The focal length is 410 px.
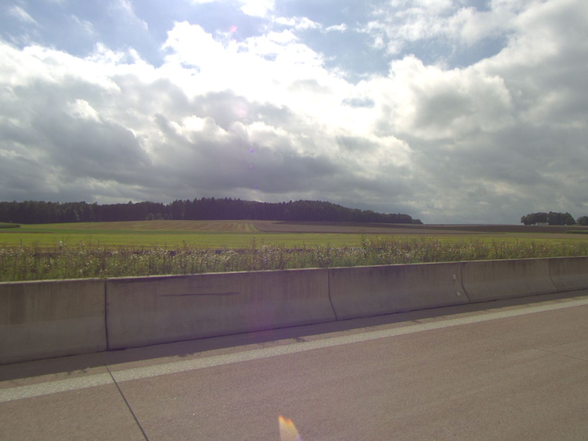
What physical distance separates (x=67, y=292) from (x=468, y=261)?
25.6 ft

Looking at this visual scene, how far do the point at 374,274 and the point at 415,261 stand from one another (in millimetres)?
1118

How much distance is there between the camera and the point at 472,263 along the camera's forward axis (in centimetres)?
920

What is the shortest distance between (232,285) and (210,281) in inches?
13.3

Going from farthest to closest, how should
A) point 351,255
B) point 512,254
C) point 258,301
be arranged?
1. point 512,254
2. point 351,255
3. point 258,301

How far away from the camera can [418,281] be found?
813 centimetres

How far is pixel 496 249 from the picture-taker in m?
10.1

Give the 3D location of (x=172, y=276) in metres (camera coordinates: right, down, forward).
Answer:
(-1.63, 0.72, 5.38)

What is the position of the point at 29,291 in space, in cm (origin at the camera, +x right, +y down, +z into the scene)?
(-299, 78, 442)

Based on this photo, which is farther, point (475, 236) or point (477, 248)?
point (475, 236)

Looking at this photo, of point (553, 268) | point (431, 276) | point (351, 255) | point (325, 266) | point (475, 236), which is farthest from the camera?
point (475, 236)

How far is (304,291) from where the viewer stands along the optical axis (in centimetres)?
658

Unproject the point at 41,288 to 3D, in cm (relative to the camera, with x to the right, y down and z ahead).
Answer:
(-289, 75, 449)

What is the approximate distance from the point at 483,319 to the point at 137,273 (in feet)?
17.8

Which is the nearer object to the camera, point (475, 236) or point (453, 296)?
point (453, 296)

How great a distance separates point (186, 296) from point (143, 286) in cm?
59

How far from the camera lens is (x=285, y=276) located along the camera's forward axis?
20.9ft

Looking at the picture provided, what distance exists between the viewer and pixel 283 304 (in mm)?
6333

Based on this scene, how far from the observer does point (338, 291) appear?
7.02m

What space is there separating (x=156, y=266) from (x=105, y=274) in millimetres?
745

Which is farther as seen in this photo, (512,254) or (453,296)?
(512,254)

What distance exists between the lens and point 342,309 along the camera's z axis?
268 inches

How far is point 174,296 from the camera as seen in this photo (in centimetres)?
534
